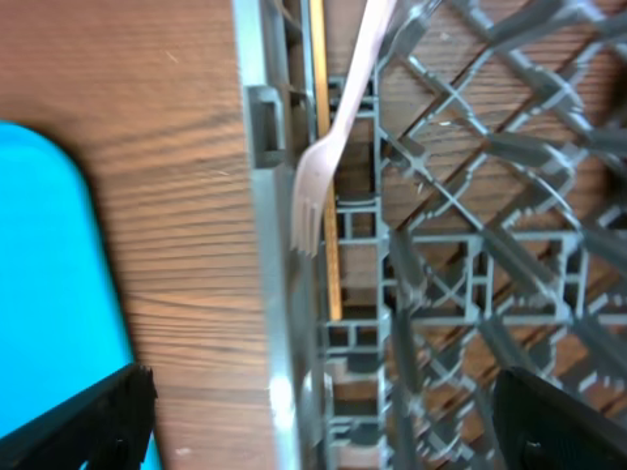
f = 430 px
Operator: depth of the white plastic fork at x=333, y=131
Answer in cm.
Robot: 19.2
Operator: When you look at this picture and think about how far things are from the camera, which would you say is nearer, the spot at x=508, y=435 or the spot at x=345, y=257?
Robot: spot at x=508, y=435
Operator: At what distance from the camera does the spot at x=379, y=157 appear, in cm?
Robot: 24.0
